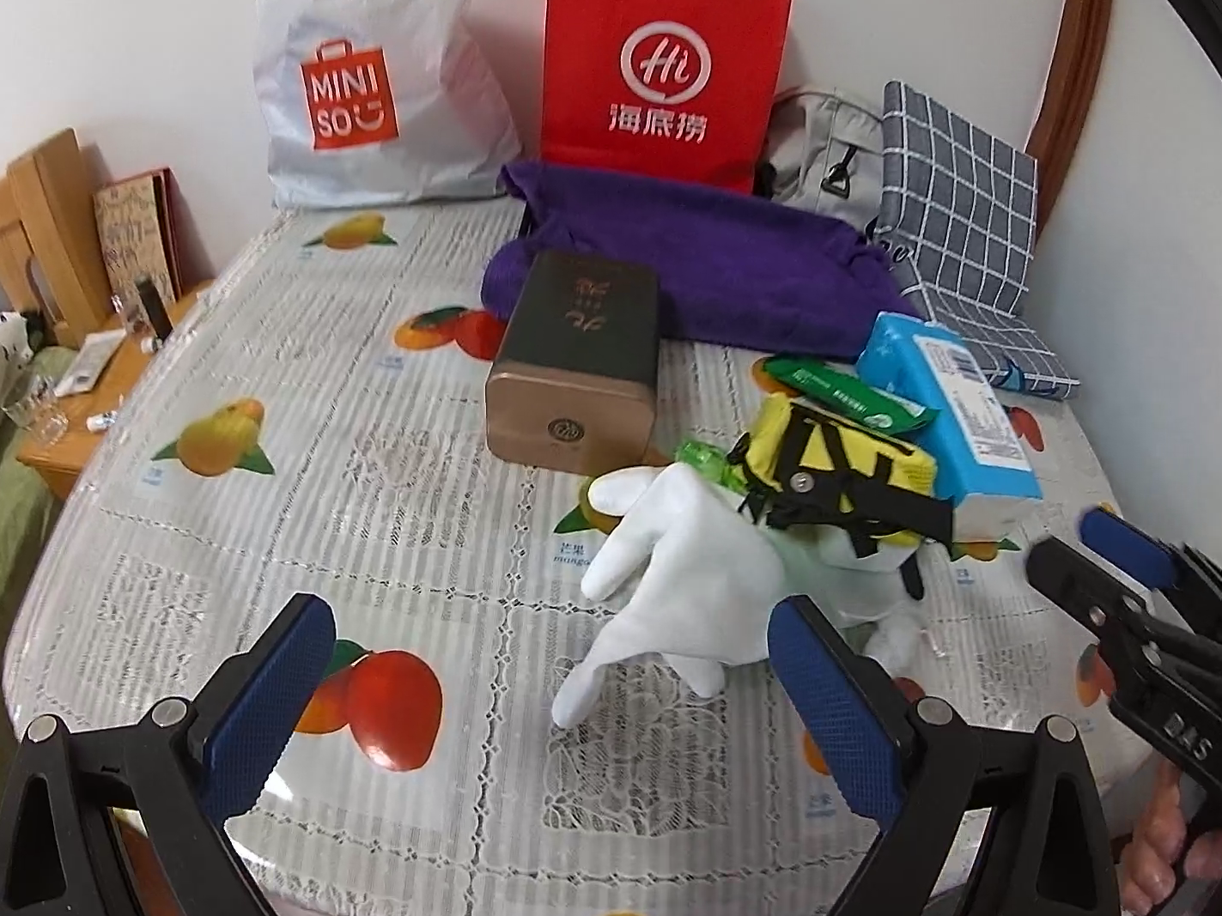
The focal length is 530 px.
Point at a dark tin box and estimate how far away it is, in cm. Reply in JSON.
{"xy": [575, 360], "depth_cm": 24.5}
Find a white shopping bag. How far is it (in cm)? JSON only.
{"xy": [373, 60], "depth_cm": 32.1}
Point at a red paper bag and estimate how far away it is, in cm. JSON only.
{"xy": [661, 56], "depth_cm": 38.3}
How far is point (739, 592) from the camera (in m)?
0.207
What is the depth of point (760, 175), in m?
0.512
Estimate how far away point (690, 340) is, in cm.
35.8
